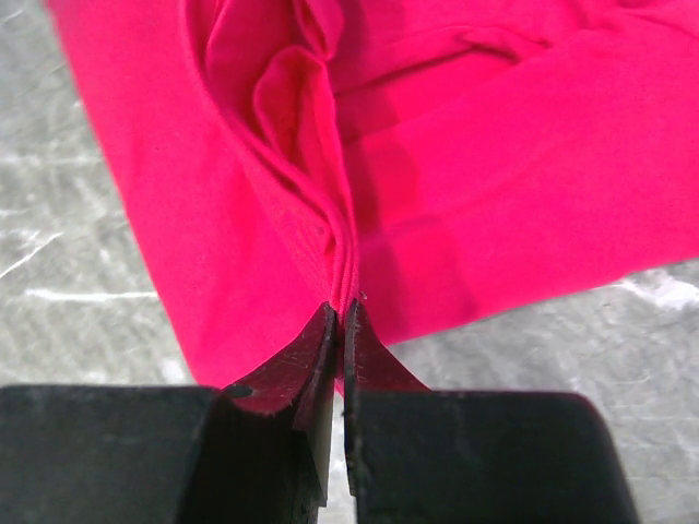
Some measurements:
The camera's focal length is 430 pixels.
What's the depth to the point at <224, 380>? About 23.1 cm
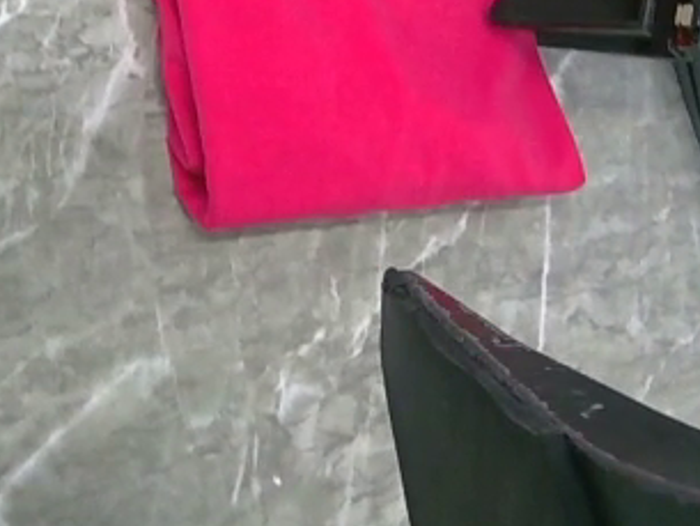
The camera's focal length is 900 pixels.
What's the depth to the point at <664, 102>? About 59.2 cm
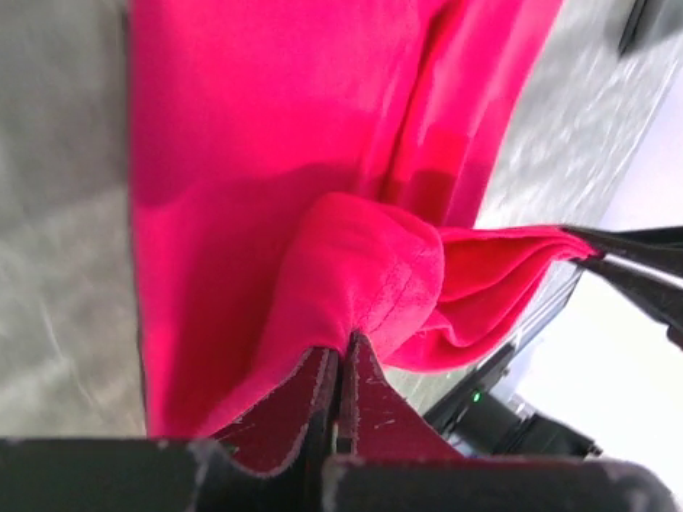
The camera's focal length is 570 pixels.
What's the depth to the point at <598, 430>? About 86.9 cm
